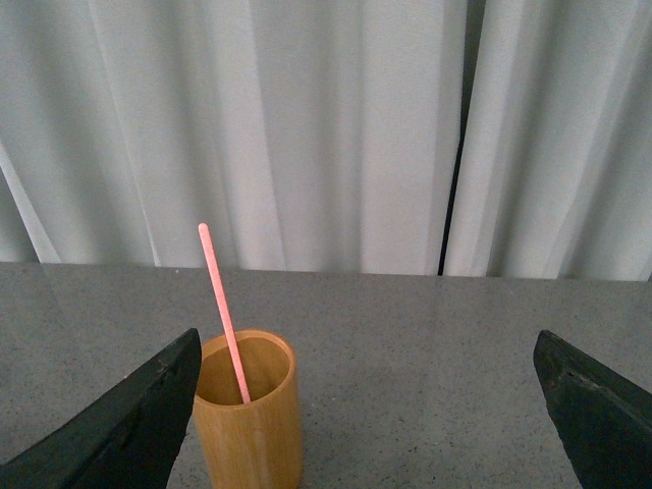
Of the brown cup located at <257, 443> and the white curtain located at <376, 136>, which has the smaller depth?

The brown cup.

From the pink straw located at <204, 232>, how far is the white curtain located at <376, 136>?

Approximately 296mm.

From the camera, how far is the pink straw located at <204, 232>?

Approximately 306mm.

